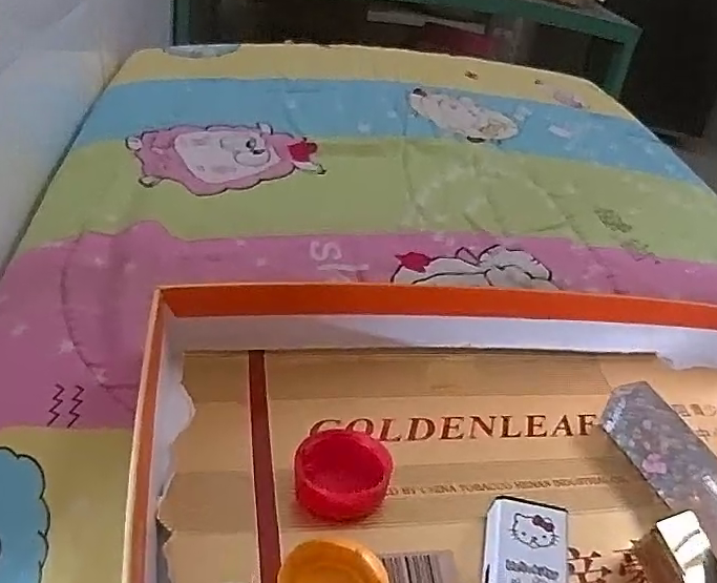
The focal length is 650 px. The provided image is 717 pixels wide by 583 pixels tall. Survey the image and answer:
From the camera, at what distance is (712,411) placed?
261mm

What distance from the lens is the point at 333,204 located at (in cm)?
35.9

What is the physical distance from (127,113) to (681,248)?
396mm

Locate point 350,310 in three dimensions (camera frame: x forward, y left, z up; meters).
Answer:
(0.248, 0.003, -0.007)

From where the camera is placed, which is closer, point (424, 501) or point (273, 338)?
point (424, 501)

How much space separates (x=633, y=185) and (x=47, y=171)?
41.2 cm

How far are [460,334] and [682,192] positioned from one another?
31.6cm

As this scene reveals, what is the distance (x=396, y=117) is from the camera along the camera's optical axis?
0.480 meters

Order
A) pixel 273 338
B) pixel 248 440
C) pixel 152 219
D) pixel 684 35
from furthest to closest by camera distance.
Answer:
pixel 684 35, pixel 152 219, pixel 273 338, pixel 248 440

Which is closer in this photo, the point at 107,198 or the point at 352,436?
the point at 352,436

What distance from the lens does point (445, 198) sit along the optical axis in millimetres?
382

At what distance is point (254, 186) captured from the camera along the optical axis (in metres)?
0.366

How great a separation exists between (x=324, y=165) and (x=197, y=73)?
0.697ft

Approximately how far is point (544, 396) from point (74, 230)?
9.69 inches

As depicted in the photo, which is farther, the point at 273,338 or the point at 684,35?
the point at 684,35

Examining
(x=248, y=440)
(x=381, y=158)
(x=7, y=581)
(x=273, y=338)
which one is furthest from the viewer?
(x=381, y=158)

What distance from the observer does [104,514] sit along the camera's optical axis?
0.188m

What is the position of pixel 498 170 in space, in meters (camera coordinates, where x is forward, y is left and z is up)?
(0.424, -0.092, 0.083)

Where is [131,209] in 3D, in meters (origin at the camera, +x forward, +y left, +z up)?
(0.337, 0.122, 0.048)

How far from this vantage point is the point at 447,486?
0.206 metres

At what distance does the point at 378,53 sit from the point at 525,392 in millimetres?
473

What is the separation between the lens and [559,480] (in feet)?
0.704

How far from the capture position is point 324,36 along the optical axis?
1757mm
